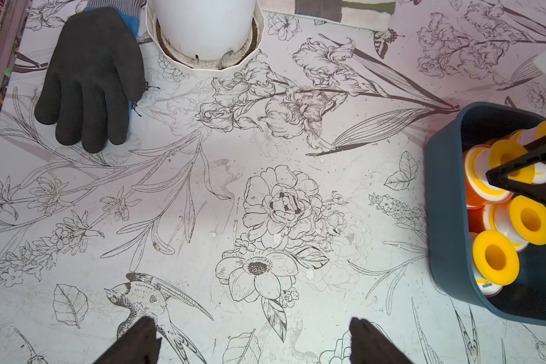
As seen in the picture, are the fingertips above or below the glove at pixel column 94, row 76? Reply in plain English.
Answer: In the picture, the fingertips are below the glove at pixel column 94, row 76.
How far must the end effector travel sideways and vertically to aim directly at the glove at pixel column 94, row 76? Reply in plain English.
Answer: The horizontal and vertical correction to target the glove at pixel column 94, row 76 is 19.8 cm to the left and 7.6 cm up.
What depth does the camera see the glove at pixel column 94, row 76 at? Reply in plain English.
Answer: In this image, the depth of the glove at pixel column 94, row 76 is roughly 29.6 cm.
